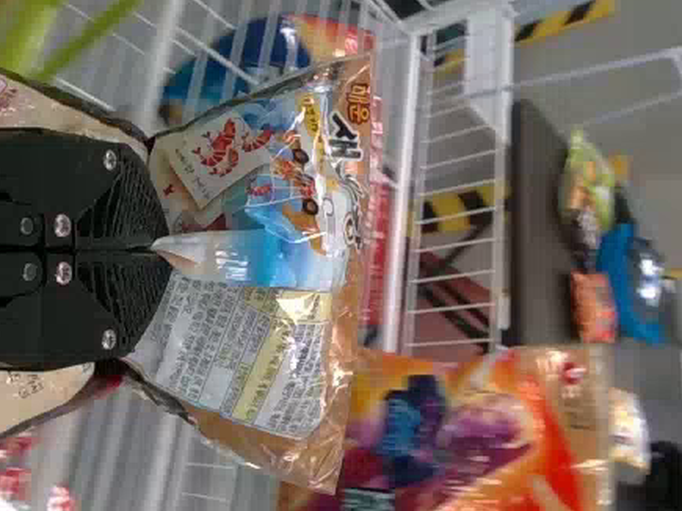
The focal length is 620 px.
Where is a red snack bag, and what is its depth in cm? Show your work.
Pixel: (472, 496)
Edge pixels: (281, 486), (607, 486)
Size in pixels = 607 - 281 = 326 px
True size ≈ 19.1 cm
Depth = focal length × true size / size in pixels = 620 × 19.1 / 326 = 36.3 cm
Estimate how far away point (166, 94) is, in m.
0.56
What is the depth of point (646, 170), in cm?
171.6
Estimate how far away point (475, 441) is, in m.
0.34
